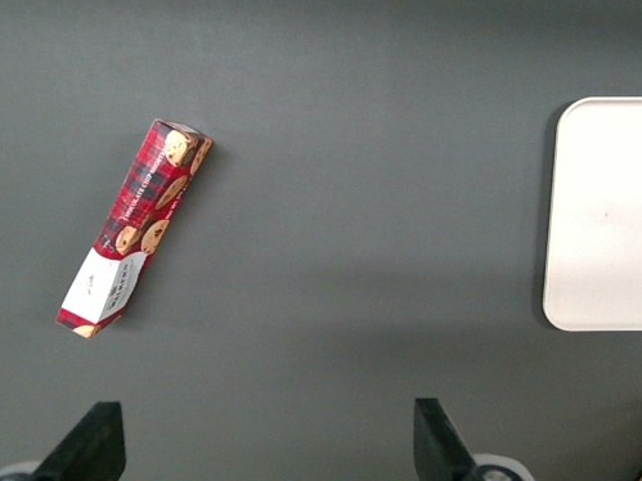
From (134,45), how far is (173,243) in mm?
209

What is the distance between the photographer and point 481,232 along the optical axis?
55.9 centimetres

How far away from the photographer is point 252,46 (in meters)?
0.510

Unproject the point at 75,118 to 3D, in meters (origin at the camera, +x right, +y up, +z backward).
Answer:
(-0.257, 0.127, -0.510)

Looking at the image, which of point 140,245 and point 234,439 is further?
point 234,439

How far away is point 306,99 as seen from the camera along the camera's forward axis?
0.523 metres

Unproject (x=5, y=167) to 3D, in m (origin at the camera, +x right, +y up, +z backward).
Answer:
(-0.334, 0.077, -0.514)

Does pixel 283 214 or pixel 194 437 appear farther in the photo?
pixel 194 437

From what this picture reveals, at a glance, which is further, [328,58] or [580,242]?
[580,242]

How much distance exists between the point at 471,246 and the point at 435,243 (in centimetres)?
4.1

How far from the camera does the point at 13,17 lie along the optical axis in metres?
0.489

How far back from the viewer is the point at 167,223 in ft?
1.693

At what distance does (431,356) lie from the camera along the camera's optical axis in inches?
22.88

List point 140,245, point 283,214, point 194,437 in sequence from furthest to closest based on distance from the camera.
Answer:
point 194,437
point 283,214
point 140,245

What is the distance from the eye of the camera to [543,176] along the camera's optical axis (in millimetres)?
552

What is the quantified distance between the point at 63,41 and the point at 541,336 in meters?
0.610

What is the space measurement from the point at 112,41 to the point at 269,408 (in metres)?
0.436

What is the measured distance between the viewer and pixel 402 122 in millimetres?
532

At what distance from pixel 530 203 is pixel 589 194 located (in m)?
0.065

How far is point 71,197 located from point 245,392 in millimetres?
292

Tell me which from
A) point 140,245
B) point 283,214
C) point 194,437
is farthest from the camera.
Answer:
point 194,437

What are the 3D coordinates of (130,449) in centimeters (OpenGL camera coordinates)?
(-23.1, -25.4, -59.4)

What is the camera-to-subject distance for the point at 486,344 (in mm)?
582
